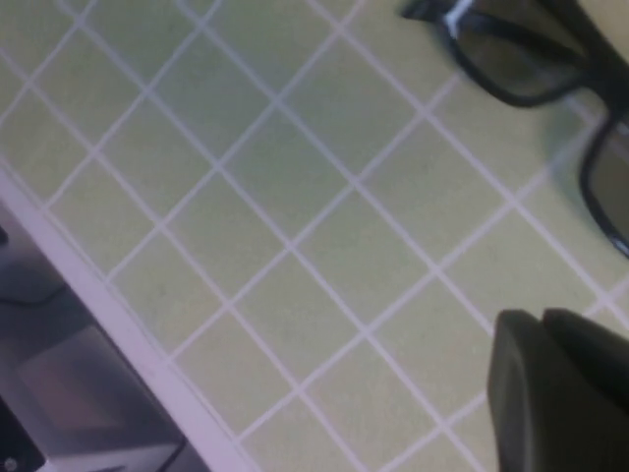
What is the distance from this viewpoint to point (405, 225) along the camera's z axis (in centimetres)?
25.7

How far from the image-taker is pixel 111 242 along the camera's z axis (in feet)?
0.966

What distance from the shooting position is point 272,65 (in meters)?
0.271

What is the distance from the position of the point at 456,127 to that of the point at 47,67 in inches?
7.98

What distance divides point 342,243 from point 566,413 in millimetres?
189

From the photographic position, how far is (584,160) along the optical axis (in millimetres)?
237

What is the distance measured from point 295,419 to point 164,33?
19.0 centimetres

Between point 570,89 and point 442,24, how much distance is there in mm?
58

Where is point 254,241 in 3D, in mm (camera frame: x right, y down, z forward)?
(-27, -3, 275)

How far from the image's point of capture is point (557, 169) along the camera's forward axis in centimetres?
24.1

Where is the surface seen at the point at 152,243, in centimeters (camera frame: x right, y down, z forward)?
(-7.7, -0.3, 28.8)

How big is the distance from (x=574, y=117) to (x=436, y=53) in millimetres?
61

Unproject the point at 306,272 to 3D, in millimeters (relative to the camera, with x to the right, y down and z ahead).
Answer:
(-3, 11, 269)

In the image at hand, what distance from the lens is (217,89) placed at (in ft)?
0.911

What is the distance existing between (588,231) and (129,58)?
0.722 ft

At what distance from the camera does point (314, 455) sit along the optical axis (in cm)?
27.0

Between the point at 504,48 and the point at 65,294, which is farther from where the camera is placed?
the point at 65,294

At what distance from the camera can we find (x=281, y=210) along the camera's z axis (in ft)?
0.890

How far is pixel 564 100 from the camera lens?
24.0 centimetres

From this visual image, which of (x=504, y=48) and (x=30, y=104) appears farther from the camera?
(x=30, y=104)
